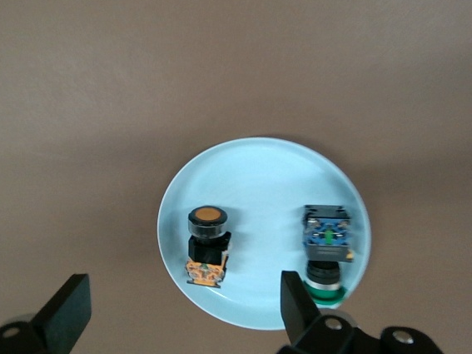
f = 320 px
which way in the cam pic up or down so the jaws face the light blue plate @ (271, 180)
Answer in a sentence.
Seen from the hand camera, aiming at the light blue plate calls for a shift up.
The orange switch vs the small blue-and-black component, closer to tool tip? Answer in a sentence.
Comparing distances from the fingertips to the orange switch and to the small blue-and-black component, the shorter one belongs to the orange switch.
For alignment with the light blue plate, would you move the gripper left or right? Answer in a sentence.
The light blue plate is positioned to the gripper's right.
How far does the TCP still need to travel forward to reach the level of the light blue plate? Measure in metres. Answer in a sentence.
Moving straight along its axis, the tool tip reaches the level of the light blue plate after 0.123 m.
